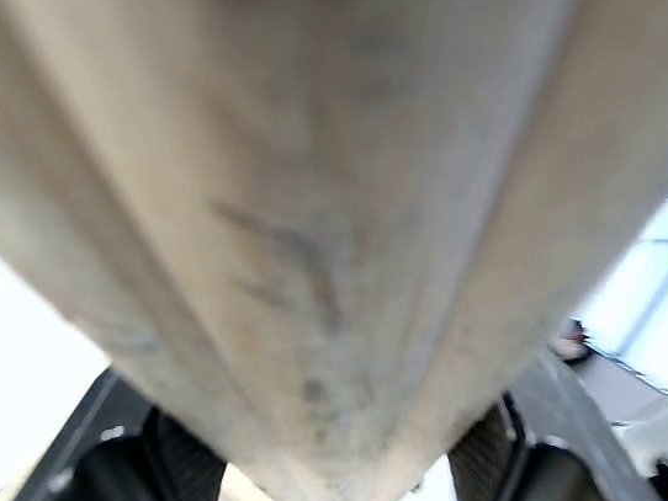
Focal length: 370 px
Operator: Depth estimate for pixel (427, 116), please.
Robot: 3.4 cm.
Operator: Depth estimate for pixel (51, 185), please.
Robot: 3.7 cm.
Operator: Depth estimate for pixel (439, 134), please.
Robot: 3.4 cm.
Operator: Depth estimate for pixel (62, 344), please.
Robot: 45.6 cm.
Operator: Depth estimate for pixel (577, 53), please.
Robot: 3.2 cm.
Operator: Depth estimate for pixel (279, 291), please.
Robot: 4.3 cm.
